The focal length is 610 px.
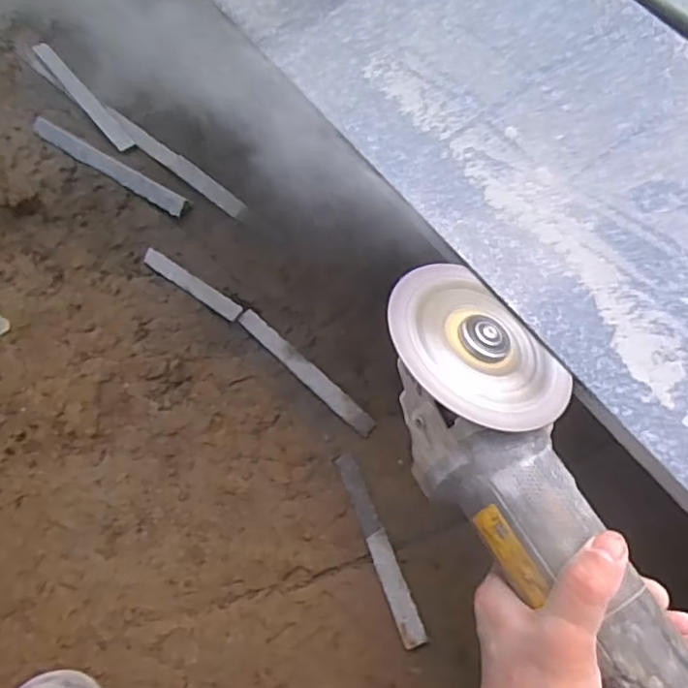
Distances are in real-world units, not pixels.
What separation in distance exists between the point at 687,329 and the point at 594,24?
21.6cm

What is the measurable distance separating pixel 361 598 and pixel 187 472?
0.642 ft

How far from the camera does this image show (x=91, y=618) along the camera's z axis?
53.3 centimetres

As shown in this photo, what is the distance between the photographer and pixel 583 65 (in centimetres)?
39.7

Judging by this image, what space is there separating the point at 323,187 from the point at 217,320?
271 mm

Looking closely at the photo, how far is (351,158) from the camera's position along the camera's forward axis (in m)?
0.390

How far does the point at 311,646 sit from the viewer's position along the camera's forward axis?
504 millimetres

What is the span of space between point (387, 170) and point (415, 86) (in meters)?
0.067

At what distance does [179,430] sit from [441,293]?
0.344 m

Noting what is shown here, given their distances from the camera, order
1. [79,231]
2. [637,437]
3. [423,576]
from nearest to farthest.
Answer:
[637,437], [423,576], [79,231]

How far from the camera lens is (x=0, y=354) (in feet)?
2.035

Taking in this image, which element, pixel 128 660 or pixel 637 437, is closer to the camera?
pixel 637 437

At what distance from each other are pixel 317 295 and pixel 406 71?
24.1 centimetres

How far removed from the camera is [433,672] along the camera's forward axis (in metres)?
0.485

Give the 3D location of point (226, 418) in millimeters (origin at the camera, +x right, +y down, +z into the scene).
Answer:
(-113, 71, 590)

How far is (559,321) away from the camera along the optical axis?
0.348m

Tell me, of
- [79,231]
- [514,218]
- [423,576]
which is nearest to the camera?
[514,218]

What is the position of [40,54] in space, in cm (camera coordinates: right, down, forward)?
(-36.1, -34.4, 73.1)

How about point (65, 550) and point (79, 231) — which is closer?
point (65, 550)

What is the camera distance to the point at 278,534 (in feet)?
1.785

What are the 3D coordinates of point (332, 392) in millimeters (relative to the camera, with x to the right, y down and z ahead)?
(-11, 46, 580)

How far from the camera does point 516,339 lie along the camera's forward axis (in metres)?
0.339

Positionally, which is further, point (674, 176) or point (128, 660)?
point (128, 660)
